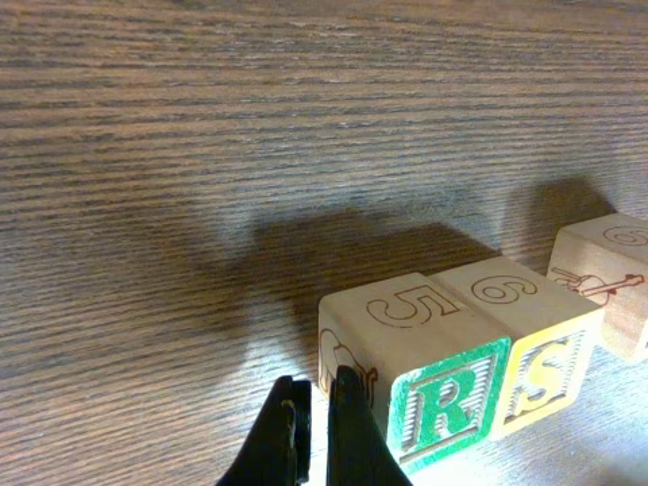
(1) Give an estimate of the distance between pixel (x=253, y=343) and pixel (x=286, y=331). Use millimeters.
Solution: 9 mm
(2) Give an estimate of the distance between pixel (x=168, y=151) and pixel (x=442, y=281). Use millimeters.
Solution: 73 mm
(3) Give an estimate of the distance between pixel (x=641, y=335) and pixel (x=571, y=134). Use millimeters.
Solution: 58 mm
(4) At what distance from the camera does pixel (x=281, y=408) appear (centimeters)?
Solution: 7.6 cm
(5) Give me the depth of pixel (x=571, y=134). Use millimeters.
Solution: 124 mm
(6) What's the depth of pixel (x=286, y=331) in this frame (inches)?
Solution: 4.1 in
